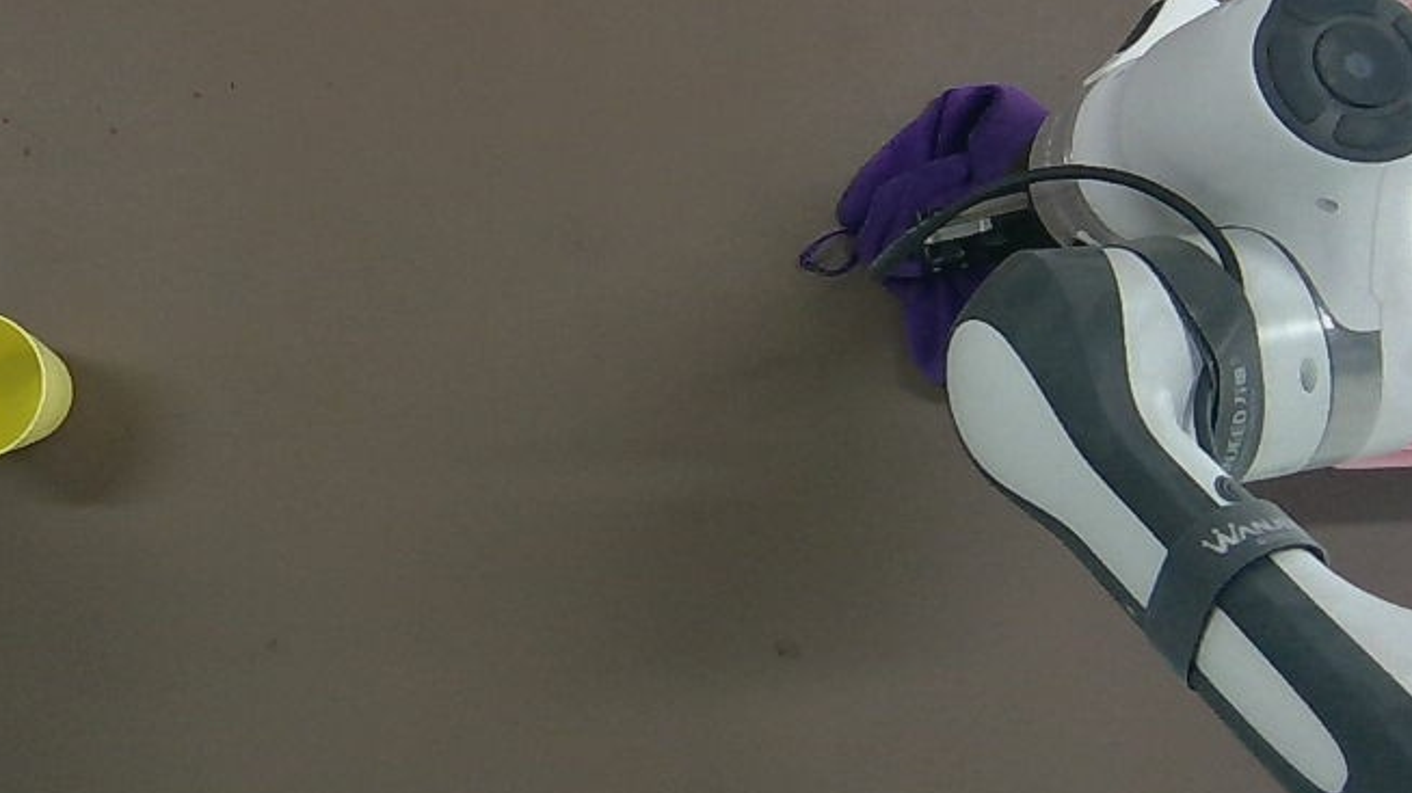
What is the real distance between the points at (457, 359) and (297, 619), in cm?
17.4
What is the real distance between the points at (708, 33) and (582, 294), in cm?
17.2
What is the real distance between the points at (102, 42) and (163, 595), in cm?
32.6
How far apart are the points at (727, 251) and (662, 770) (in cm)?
29.8
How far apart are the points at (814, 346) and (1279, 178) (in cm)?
35.5
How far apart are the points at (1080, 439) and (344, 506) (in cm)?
45.3
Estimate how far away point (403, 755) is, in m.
0.834
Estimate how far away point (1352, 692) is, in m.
0.414
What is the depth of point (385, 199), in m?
0.854
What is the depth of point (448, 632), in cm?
83.8
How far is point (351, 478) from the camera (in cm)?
84.4
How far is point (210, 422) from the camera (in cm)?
84.8
